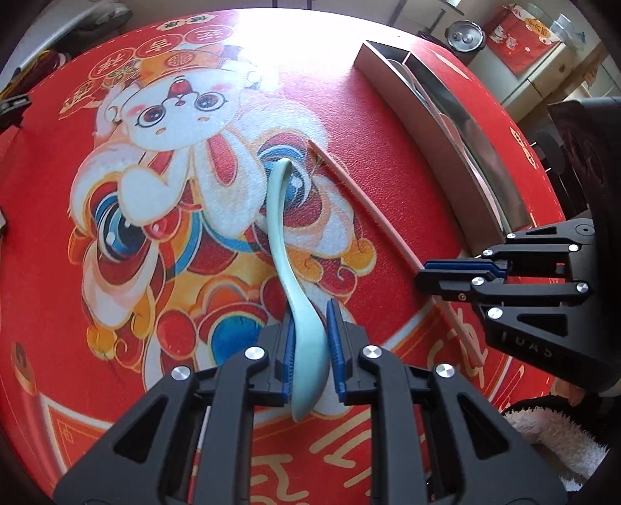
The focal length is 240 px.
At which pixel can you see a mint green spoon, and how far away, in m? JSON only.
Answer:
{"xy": [312, 344], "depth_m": 0.099}

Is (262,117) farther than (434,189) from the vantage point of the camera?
No

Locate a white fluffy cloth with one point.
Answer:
(559, 439)

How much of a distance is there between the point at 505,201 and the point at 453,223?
0.095m

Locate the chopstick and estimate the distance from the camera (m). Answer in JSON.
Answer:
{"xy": [373, 210], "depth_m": 0.163}

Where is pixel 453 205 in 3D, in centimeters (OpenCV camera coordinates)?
(13.1, -4.1, 18.9)

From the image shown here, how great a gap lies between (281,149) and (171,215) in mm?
90

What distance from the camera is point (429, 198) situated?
187 millimetres

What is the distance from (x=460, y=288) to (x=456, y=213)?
0.334 ft

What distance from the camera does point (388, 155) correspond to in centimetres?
19.0

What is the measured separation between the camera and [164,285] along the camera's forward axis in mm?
118

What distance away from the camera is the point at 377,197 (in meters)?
0.171

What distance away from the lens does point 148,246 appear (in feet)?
0.397

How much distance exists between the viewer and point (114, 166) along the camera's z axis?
12.7cm

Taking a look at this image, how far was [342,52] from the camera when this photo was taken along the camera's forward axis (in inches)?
9.62

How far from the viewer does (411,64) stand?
0.778 feet

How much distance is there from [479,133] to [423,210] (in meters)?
0.143

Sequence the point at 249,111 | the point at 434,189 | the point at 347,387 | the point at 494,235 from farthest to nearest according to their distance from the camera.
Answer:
the point at 434,189 → the point at 249,111 → the point at 494,235 → the point at 347,387

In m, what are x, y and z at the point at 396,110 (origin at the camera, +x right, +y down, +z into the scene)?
(0.091, -0.148, 0.211)
